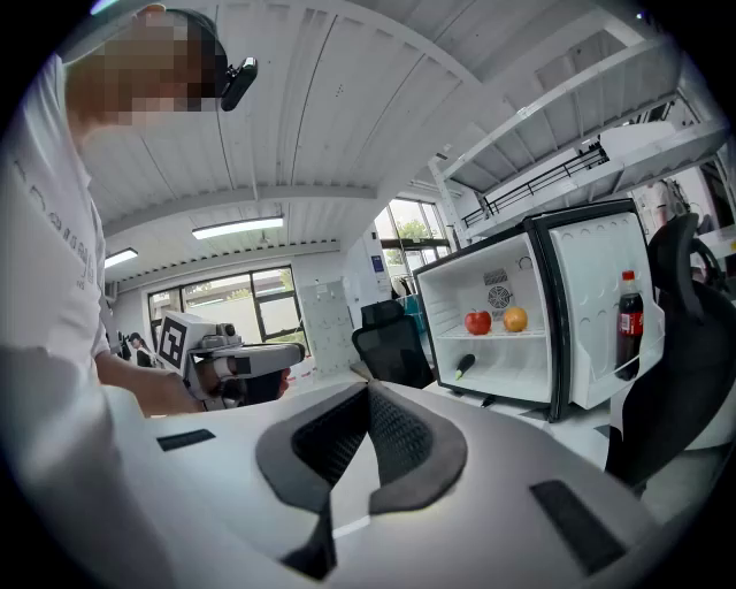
Query: Between the surface at 358,216 and the apple at pixel 480,322, which is nearer the lens?
Result: The apple at pixel 480,322.
Query: 200 centimetres: is the surface at 344,238 farther than that from the camera? (Y/N)
Result: Y.
Query: Between the surface at 344,238 and the apple at pixel 480,322, what's the distance? (in centimeters) Roughly is fine. Say it as you would aloud.
Result: Three hundred seventy-six centimetres.
Query: Compared with the surface at 289,166, is the surface at 358,335 farther from the camera? (Y/N)
Result: N.
Query: Tell me the distance from the camera to the surface at 367,365. (in centimeters) Roughly is fine. Say it as you would aloud.
Result: One hundred eight centimetres.
